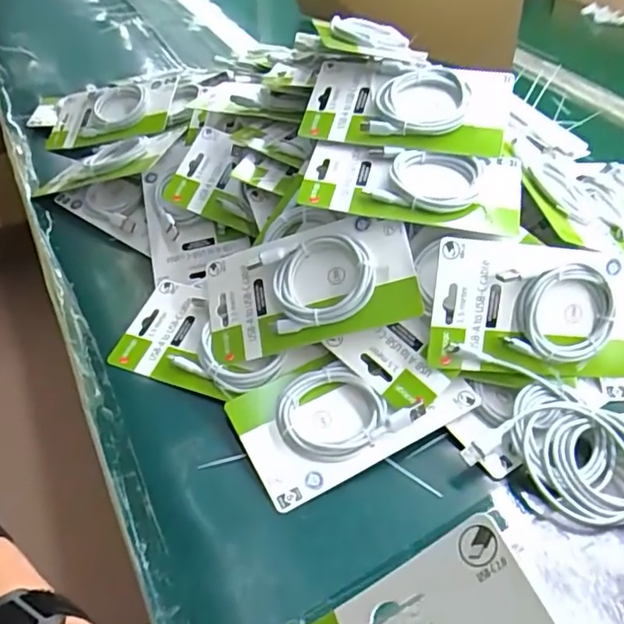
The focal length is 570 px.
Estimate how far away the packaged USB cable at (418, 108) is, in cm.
51.4
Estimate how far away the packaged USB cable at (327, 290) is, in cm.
47.0
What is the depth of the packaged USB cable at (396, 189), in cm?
48.2
